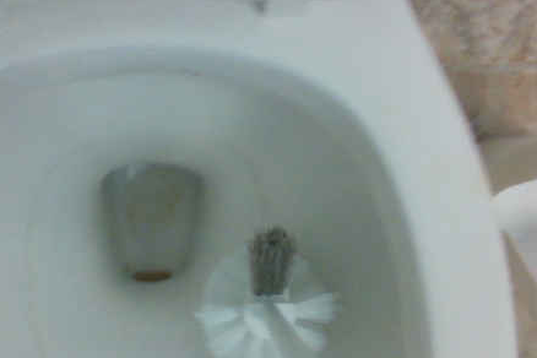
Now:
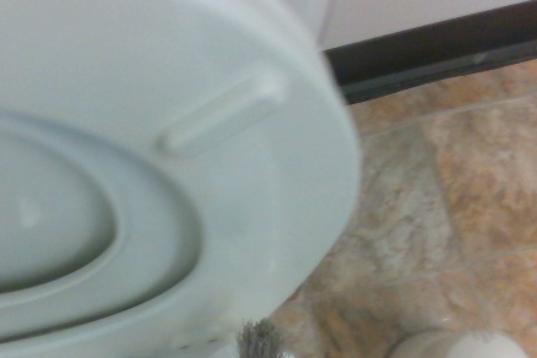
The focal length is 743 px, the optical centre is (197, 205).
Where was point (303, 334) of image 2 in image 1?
hidden
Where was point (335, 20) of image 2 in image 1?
out of view
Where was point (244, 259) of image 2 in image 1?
out of view
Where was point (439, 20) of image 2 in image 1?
out of view
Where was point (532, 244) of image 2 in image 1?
out of view
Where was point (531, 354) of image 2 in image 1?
out of view
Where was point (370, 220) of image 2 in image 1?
out of view
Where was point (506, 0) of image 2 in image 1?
out of view
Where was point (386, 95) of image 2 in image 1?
out of view
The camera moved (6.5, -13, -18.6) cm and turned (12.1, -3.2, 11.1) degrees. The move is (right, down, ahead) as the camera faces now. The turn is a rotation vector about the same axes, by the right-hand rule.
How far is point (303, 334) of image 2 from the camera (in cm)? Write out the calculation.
In image 1: hidden, so can't triangulate
Depth ≈ 92.2 cm
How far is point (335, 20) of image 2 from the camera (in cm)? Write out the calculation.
In image 1: out of view, so can't triangulate
Depth ≈ 85.5 cm
